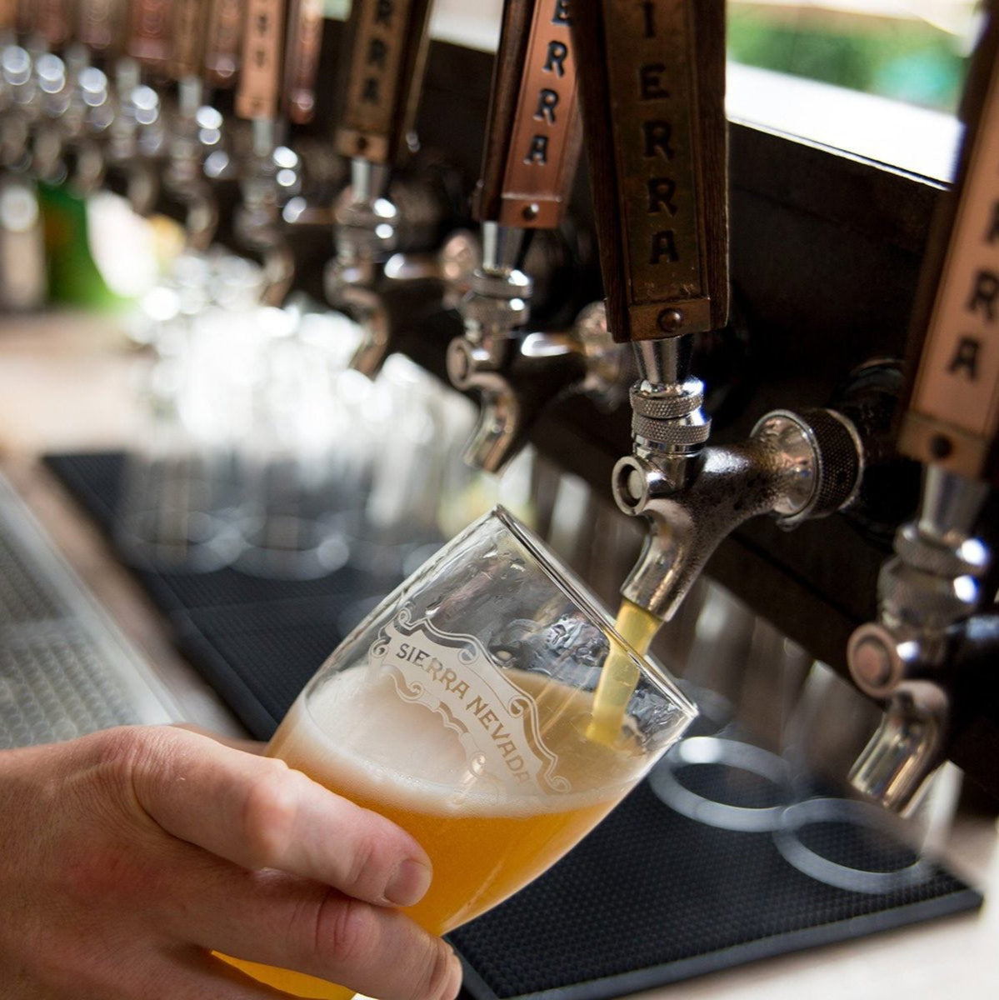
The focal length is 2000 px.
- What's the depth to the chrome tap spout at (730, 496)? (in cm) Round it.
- 56 centimeters.
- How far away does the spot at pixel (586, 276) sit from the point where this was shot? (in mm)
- 763 millimeters.
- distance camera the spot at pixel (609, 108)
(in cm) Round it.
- 50 centimeters.
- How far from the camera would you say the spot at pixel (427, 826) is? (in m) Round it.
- 0.56 meters.
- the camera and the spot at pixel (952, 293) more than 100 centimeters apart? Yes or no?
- No.
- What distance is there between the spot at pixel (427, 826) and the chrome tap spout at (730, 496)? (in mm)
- 125 millimeters.
